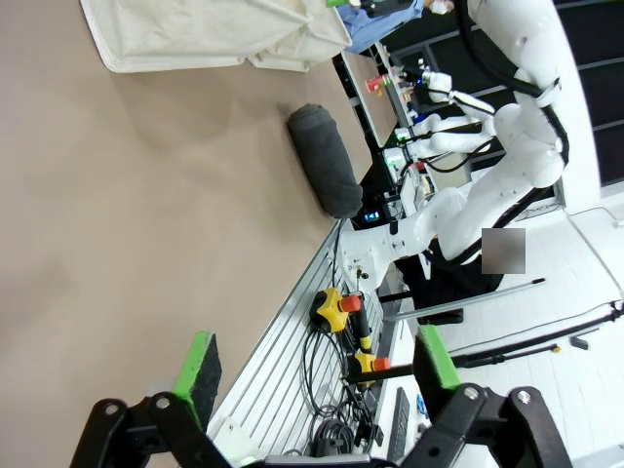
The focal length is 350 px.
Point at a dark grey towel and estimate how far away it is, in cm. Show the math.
Location: (315, 136)
Edges: (304, 106), (348, 218)
Apparent size = √((348 - 304)² + (218 - 106)²) = 120 px
Physical size ≈ 21.2 cm
Distance from the camera = focal length · physical size / apparent size = 350 · 21.2 / 120 = 61.8 cm
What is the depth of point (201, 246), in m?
0.34
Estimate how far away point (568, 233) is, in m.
3.15
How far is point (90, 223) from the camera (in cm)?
23.4
